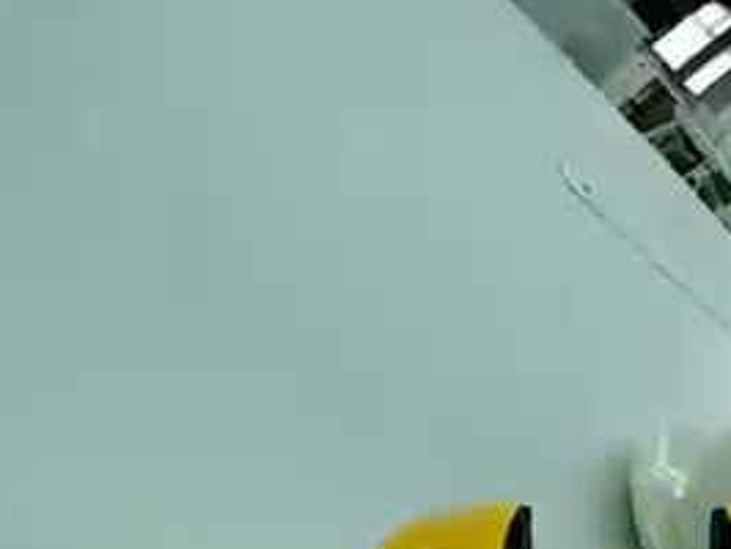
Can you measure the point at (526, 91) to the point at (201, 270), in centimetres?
48.1 centimetres
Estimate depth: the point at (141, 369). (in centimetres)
14.3 centimetres
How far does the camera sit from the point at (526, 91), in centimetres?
56.5 centimetres
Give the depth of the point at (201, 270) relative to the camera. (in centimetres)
17.5 centimetres
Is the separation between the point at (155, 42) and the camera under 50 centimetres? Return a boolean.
true
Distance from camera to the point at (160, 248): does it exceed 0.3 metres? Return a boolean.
false
